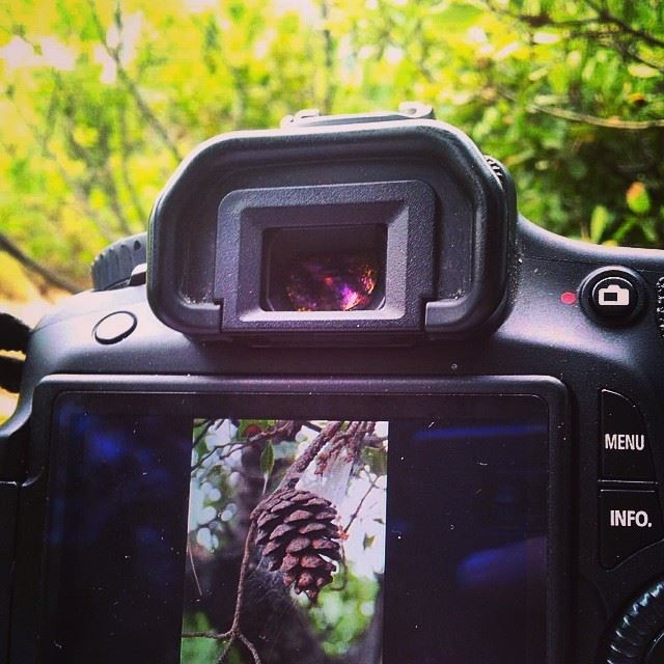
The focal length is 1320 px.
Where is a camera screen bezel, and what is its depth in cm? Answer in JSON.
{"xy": [303, 405], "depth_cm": 18.7}
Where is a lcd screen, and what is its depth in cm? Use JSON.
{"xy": [299, 532], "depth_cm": 18.5}
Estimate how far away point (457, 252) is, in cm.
18.2
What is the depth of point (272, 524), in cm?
18.6
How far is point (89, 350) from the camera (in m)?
0.199
